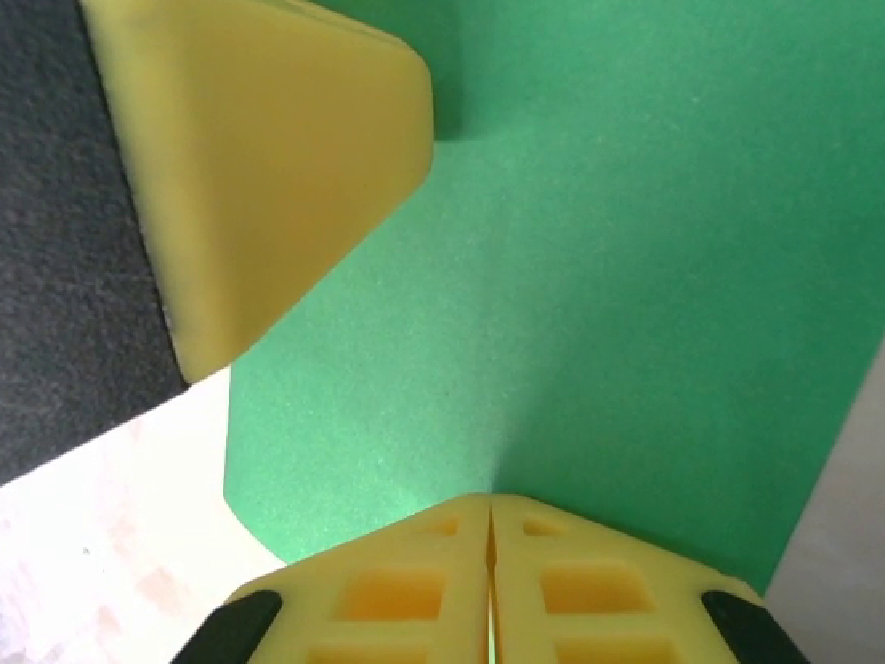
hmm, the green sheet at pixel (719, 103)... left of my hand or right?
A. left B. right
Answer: B
